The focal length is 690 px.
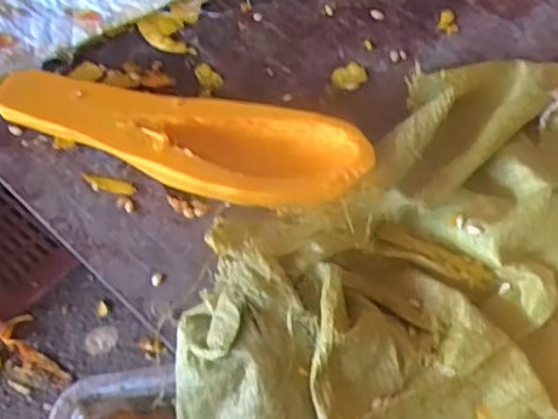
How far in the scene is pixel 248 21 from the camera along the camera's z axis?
2.506 feet

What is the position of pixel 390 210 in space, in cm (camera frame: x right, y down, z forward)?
(9.2, 0.0, 57.0)

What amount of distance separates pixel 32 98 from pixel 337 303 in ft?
1.14

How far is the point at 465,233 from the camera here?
576 mm

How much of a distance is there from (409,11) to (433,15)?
2.7 centimetres

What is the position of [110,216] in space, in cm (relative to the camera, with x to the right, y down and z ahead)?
(-15.3, 0.6, 62.5)

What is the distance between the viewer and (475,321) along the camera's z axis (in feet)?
1.79

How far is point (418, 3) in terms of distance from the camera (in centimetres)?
78.5

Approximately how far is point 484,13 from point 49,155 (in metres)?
0.50

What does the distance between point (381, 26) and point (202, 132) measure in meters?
0.27

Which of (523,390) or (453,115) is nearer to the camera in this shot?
(523,390)

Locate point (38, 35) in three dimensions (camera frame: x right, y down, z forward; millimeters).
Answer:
(-256, -185, 727)

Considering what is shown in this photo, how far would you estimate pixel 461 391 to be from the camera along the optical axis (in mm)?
520

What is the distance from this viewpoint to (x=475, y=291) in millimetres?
566

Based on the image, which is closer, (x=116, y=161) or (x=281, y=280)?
(x=281, y=280)

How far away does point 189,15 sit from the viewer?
2.492ft

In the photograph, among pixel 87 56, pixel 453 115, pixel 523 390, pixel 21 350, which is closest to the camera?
pixel 523 390

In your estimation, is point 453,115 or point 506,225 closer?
point 506,225

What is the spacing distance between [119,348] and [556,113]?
2.071 feet

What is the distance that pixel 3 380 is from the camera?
0.91 m

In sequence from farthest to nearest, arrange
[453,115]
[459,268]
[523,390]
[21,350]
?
[21,350]
[453,115]
[459,268]
[523,390]

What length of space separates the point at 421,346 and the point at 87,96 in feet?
1.24

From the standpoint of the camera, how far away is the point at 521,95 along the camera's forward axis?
0.67 metres
